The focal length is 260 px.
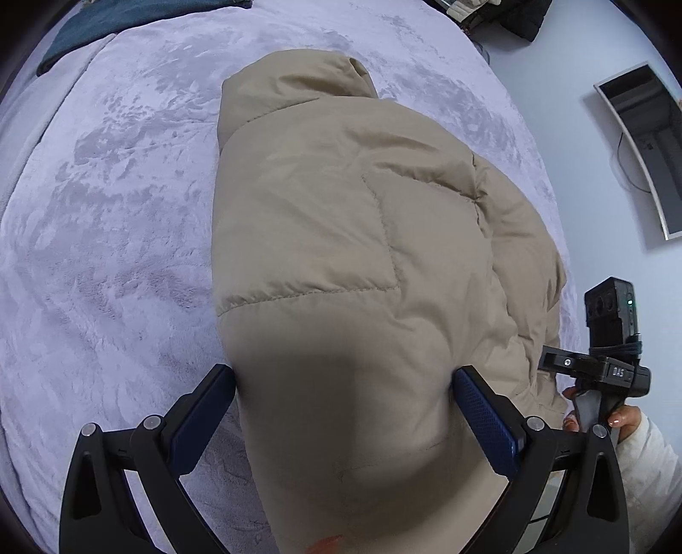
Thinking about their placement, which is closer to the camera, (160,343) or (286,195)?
(286,195)

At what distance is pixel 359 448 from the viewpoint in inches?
3.66

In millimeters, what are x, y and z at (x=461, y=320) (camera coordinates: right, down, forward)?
(52, 12, 108)

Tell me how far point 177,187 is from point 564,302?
1.870 feet

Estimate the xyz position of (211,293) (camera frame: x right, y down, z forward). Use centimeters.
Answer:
(-9.1, 0.1, 16.7)

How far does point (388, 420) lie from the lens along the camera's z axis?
0.310 ft

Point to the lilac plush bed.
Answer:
(106, 204)

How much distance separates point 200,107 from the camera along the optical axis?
7.09 inches

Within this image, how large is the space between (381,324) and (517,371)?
0.096 metres

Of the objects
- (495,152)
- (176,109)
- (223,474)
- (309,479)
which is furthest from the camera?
(495,152)

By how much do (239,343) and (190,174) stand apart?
15.9 centimetres

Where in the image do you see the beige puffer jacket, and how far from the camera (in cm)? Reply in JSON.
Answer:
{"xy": [353, 222], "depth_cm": 10.0}

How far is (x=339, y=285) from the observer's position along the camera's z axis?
0.095 metres

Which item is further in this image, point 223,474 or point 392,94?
point 392,94

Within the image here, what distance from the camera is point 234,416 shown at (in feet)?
0.519

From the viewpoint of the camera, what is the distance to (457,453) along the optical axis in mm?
102

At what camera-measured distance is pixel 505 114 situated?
40.1 centimetres

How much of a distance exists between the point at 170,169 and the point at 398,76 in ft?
1.081

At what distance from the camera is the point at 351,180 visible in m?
0.106
